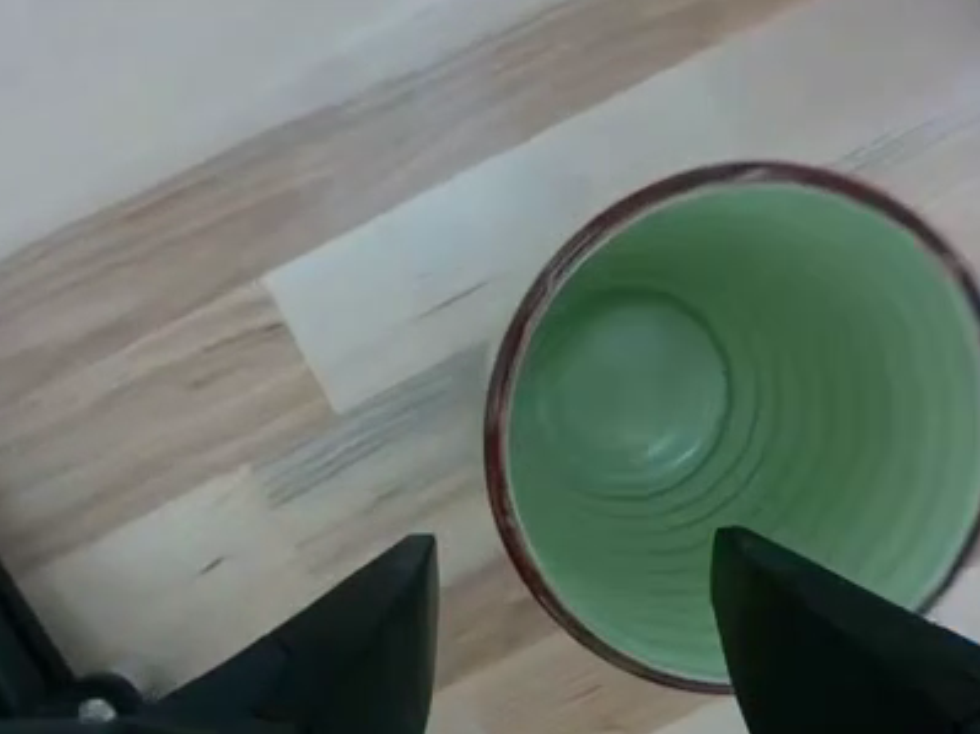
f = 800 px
### Fingertips to the green mug, what's the distance?
11.8 centimeters

